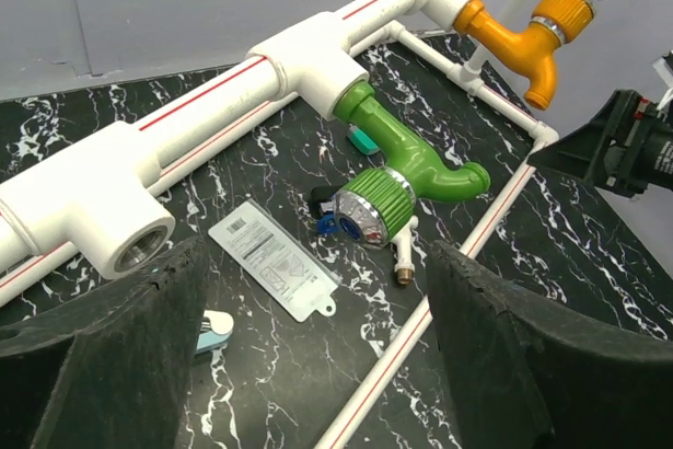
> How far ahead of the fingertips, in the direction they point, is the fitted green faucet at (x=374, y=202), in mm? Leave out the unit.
67
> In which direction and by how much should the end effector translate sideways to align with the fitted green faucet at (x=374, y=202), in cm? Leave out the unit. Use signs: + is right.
2.9
